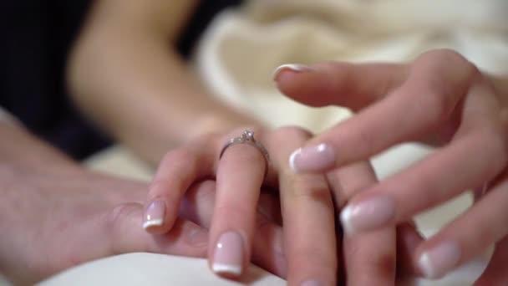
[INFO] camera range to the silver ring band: 25.7 centimeters
